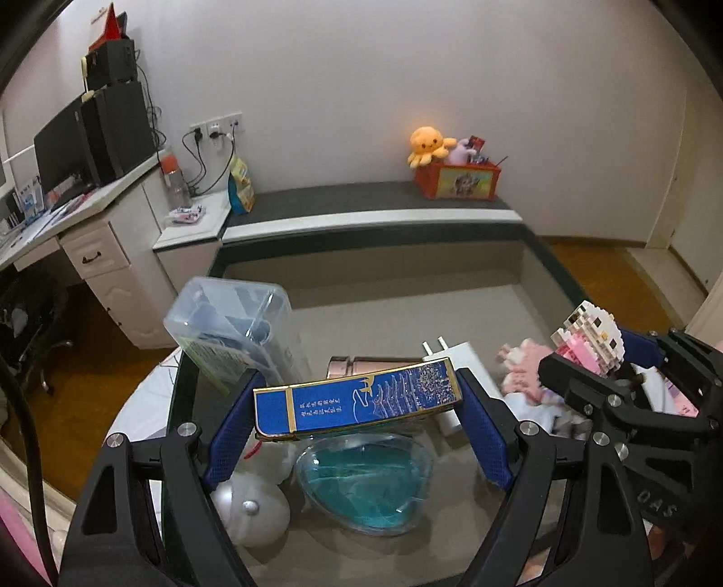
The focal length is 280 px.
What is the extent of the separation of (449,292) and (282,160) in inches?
41.50

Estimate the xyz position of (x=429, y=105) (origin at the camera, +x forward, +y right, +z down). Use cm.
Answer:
(92.2, 30.9, -79.4)

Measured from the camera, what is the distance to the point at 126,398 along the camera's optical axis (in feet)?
2.66

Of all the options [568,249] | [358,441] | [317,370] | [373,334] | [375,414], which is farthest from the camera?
[568,249]

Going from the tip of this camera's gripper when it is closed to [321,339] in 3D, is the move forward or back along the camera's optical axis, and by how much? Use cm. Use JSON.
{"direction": "forward", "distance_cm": 7.0}

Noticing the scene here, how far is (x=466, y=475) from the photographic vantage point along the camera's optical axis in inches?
4.98

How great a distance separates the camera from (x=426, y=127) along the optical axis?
91.2 cm

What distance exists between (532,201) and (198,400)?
171.3 cm

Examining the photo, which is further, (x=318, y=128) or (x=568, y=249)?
(x=568, y=249)

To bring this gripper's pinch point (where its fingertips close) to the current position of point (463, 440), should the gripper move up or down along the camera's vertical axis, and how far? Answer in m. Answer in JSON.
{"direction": "down", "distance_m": 0.051}

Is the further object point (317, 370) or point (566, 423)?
point (317, 370)

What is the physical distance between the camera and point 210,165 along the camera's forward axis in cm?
97.0

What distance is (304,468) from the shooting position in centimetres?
11.5

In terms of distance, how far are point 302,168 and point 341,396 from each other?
116.2 cm

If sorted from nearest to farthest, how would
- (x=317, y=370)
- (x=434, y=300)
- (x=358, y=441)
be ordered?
(x=358, y=441)
(x=317, y=370)
(x=434, y=300)

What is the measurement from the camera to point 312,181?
1125mm

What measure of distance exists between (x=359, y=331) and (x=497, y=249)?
0.14 metres

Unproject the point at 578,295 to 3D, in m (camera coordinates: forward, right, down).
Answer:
(0.159, 0.168, -0.001)

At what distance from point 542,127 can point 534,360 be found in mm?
1483

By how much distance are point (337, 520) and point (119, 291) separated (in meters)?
1.06

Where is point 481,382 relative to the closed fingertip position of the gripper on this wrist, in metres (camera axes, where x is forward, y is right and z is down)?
(0.014, 0.074, 0.015)

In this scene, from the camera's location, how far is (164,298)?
0.89 metres

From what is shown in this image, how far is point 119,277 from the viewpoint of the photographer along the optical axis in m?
0.70

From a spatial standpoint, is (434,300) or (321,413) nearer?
(321,413)

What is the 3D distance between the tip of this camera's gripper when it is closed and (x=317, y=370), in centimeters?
5.9

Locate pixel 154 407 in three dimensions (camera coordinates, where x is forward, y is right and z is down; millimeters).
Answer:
(156, -149, 82)

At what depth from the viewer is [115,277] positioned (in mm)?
692
